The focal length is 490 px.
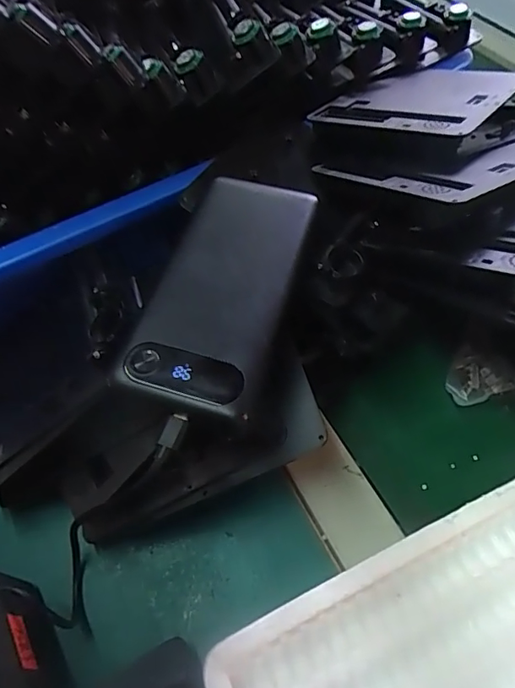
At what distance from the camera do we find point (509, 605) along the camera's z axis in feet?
0.799

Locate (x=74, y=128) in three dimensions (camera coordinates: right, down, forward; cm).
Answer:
(-11.4, -13.4, 30.6)

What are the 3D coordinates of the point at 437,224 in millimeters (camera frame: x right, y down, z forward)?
(100, -66, 271)

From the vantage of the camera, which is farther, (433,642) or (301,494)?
(301,494)

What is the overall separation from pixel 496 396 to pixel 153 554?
236 mm

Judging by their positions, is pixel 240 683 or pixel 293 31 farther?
pixel 293 31

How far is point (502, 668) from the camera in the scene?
0.229m

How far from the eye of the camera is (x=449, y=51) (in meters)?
0.414

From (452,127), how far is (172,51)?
0.665 feet

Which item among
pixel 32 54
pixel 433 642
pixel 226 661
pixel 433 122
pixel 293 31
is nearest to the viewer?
pixel 226 661

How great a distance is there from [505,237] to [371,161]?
102mm

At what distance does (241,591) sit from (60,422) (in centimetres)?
13.6

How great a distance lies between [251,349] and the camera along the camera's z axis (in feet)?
0.785

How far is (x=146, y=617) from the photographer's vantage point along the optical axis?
0.265m

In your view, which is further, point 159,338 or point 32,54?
point 32,54

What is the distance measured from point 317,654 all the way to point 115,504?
0.126m

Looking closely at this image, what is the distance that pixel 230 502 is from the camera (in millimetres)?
294

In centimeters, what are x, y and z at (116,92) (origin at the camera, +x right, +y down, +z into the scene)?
(-8.4, -14.9, 29.1)

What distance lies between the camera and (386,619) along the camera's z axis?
0.240 meters

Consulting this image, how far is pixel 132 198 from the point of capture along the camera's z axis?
1.075ft

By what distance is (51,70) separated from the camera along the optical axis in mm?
272

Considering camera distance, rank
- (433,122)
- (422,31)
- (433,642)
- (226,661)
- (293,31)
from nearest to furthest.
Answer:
(226,661), (433,642), (433,122), (293,31), (422,31)
